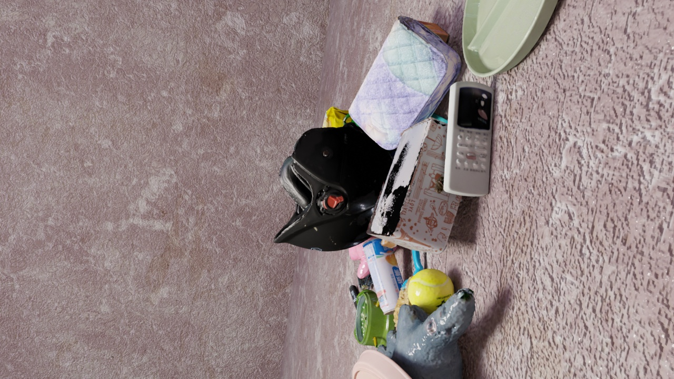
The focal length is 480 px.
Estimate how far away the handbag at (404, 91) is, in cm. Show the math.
Opposite edges: (437, 35), (369, 137)
Physical span ≈ 20.6 cm
Span in the image = √((437 - 369)² + (137 - 35)²) = 123 px
Depth = focal length · physical span / span in the image = 480 · 20.6 / 123 = 80.4 cm
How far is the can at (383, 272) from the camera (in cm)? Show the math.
Opposite edges: (373, 239), (393, 312)
Physical span ≈ 13.9 cm
Span in the image = √((393 - 373)² + (312 - 239)²) = 76 px
Depth = focal length · physical span / span in the image = 480 · 13.9 / 76 = 87.8 cm
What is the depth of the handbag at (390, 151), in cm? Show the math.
Opposite edges: (343, 117), (393, 154)
Physical span ≈ 13.7 cm
Span in the image = √((393 - 343)² + (154 - 117)²) = 62 px
Depth = focal length · physical span / span in the image = 480 · 13.7 / 62 = 106.1 cm
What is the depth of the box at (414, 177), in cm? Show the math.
Opposite edges: (445, 124), (401, 247)
Physical span ≈ 20.4 cm
Span in the image = √((445 - 401)² + (247 - 124)²) = 131 px
Depth = focal length · physical span / span in the image = 480 · 20.4 / 131 = 74.7 cm
